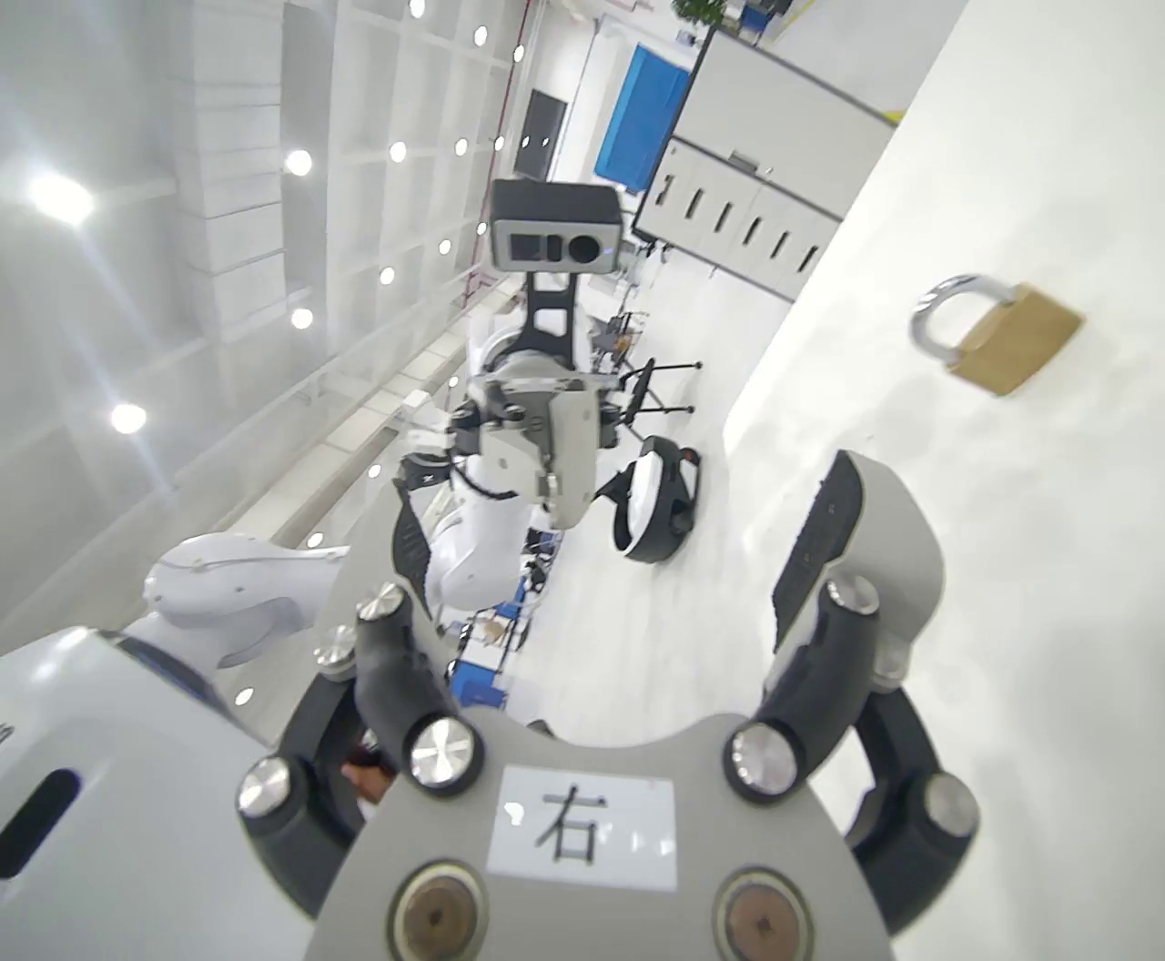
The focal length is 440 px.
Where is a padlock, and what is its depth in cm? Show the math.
Pixel: (1000, 337)
Opposite edges: (961, 379), (1017, 285)
Span in the image = √((1017 - 961)² + (379 - 285)²) = 109 px
Physical span ≈ 4.2 cm
Depth = focal length · physical span / span in the image = 440 · 4.2 / 109 = 17.0 cm
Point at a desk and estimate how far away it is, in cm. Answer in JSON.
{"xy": [1046, 566], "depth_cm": 14.9}
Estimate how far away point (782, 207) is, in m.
1.50
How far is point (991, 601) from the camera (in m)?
0.17
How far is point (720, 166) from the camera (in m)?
1.47
